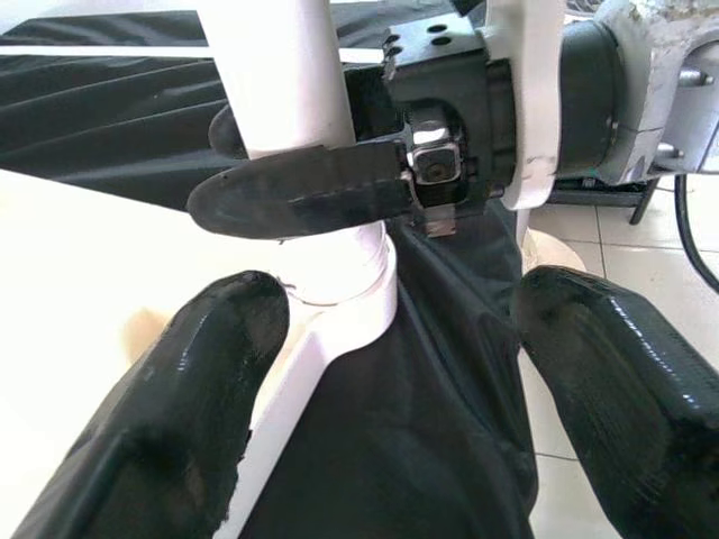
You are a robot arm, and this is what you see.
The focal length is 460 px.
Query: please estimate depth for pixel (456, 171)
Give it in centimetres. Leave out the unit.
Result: 12.2
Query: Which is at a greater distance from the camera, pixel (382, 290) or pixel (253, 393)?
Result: pixel (382, 290)
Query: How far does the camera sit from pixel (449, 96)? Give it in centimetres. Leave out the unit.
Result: 11.4
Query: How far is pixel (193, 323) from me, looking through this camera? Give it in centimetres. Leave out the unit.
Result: 7.2
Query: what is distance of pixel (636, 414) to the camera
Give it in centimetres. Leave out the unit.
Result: 6.3
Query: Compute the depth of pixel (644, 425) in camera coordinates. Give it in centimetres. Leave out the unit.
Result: 6.2
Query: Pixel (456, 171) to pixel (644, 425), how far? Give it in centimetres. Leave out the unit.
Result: 7.8
